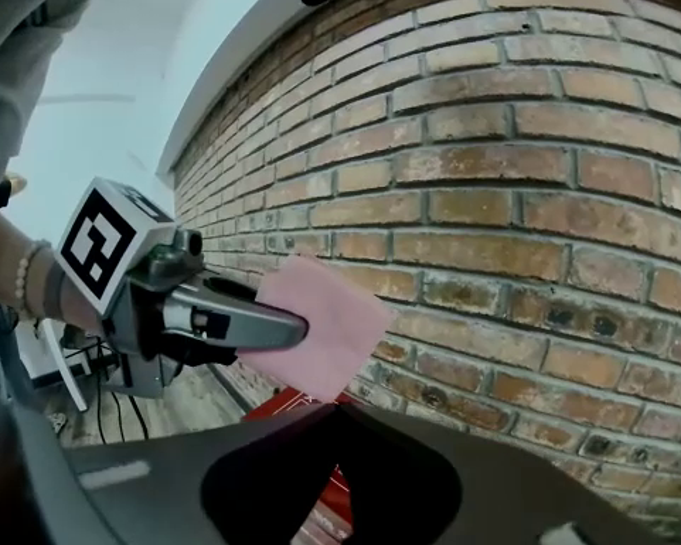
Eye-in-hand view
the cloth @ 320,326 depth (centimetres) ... 16.9
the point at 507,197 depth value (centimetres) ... 22.3
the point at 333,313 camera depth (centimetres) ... 16.7
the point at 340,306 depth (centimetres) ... 16.6
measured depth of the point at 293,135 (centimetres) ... 45.7
